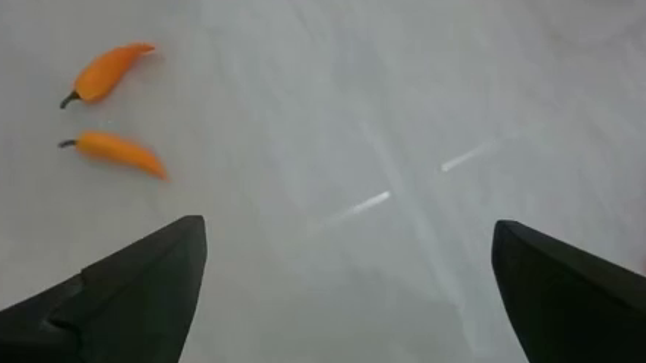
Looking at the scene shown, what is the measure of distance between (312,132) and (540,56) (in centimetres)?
13.9

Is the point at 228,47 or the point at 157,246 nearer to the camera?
the point at 157,246

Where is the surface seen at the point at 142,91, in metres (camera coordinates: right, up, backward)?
(-0.110, 0.055, -0.284)

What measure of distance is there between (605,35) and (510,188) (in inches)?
4.31

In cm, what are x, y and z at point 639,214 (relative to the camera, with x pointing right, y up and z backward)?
(16.4, -1.7, -25.0)

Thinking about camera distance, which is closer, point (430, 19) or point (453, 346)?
point (453, 346)

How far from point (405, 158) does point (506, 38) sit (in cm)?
9.5

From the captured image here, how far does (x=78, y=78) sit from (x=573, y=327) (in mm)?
285

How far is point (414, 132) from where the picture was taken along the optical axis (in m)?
0.267

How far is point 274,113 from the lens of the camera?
0.902 ft

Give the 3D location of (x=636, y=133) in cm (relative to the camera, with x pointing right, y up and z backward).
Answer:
(17.0, 2.6, -25.9)

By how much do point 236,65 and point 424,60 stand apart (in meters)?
0.113

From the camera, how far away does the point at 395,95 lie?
27.3 cm

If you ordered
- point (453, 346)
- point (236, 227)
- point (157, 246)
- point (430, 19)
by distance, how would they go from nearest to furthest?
point (157, 246) → point (453, 346) → point (236, 227) → point (430, 19)

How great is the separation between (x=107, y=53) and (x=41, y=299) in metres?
0.251

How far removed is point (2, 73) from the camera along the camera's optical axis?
0.293 m

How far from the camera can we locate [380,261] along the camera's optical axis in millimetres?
252

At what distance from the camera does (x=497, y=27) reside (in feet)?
0.912

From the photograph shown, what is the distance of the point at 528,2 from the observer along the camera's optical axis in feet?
0.920

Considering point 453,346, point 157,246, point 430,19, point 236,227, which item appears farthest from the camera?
point 430,19

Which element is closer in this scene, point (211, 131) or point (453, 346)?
point (453, 346)

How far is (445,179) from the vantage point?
260 mm

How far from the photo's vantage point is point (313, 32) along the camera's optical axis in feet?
0.935
